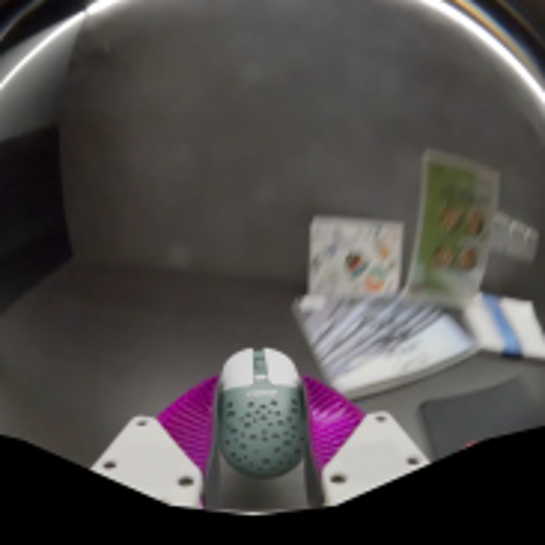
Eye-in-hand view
Operator: Compute the depth of the spot at pixel (248, 498) in camera coordinates. Roughly is fine. Tell me briefly.
Robot: Estimated at 7 inches.
Operator: Is it more than 11 inches from the camera to the spot at pixel (215, 156)? Answer yes or no.
Robot: yes
Operator: Is the spot at pixel (69, 227) farther from the camera than the spot at pixel (96, 150)? Answer yes or no.
Robot: yes
Operator: camera to the spot at pixel (323, 72) distance pls
Roughly is fine. Answer in a sentence.
Robot: It's 16 inches away.
Operator: Guess how far the spot at pixel (317, 138) is from the lens. Roughly is fine. Answer in a sentence.
Robot: The spot at pixel (317, 138) sits about 18 inches away.
Operator: distance from camera to the spot at pixel (230, 311)? Roughly is fine. Answer in a sentence.
Robot: The spot at pixel (230, 311) sits about 18 inches away.
Operator: Calculate the distance from the spot at pixel (96, 150) to the spot at pixel (317, 138). Roughly is fine. Tell me briefly.
Robot: 21 inches or so.
Operator: Compute the norm of the vector from the spot at pixel (215, 156) to the spot at pixel (248, 498). Roughly is fine. Answer in a sentence.
Robot: That's roughly 22 inches.
